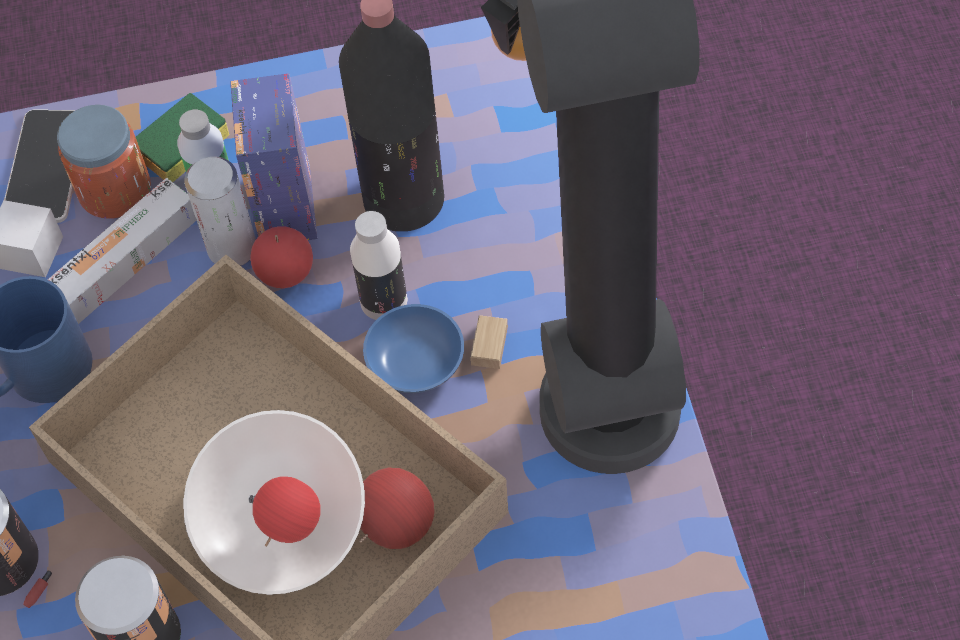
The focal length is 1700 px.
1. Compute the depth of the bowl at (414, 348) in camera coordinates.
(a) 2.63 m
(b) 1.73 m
(b)
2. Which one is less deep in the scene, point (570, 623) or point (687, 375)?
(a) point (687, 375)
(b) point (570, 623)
(b)
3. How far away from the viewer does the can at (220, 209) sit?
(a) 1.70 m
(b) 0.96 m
(a)
